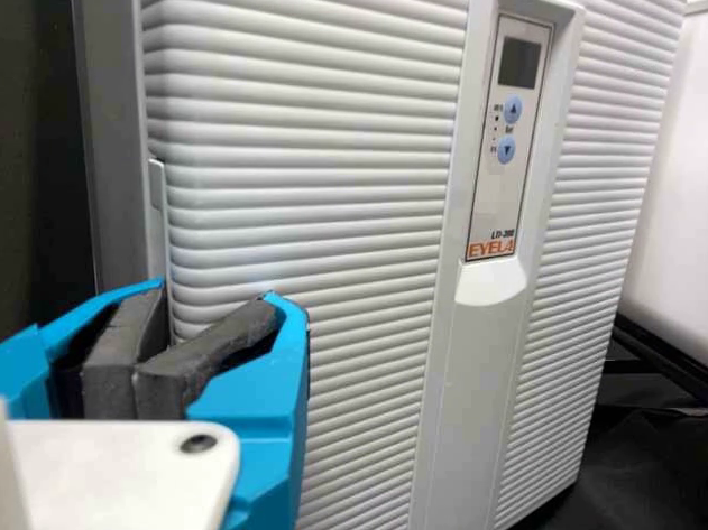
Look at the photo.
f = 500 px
Along the camera's viewing axis, the spot at pixel (x=613, y=253) is 33.0 centimetres out.
Depth-wise, of the spot at pixel (x=559, y=300) and the door @ (x=322, y=210), the nearer is the door @ (x=322, y=210).
The range from the camera to the spot at pixel (x=463, y=243) is 24.7 centimetres.
Measured from the camera, the farther of the spot at pixel (x=325, y=338) and the spot at pixel (x=603, y=122) is the spot at pixel (x=603, y=122).
Depth-wise, of the spot at pixel (x=642, y=110) and the spot at pixel (x=268, y=279), the nearer is the spot at pixel (x=268, y=279).
